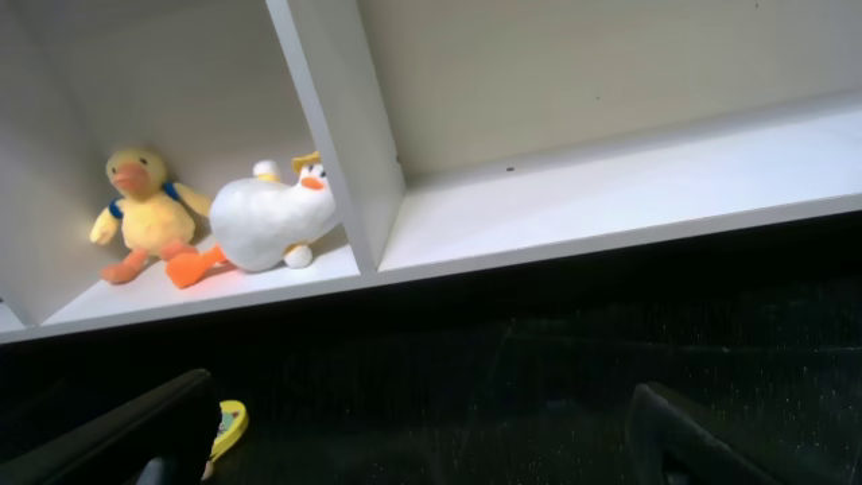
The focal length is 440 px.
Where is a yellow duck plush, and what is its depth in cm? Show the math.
Location: (148, 210)
Endpoints: (137, 274), (164, 162)
Size in the image = sqrt((164 - 137)^2 + (274 - 162)^2) = 115 px
True size: about 11.6 cm
Depth = focal length * true size / size in the image = 440 * 11.6 / 115 = 44.4 cm
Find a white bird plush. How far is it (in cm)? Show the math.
Location: (271, 216)
Endpoints: (241, 179), (256, 271)
Size in the image = sqrt((256 - 241)^2 + (271 - 179)^2) = 93 px
True size: about 7.5 cm
Depth = focal length * true size / size in the image = 440 * 7.5 / 93 = 35.5 cm
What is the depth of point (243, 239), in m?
0.347
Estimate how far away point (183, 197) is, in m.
0.461
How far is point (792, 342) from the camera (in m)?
0.289
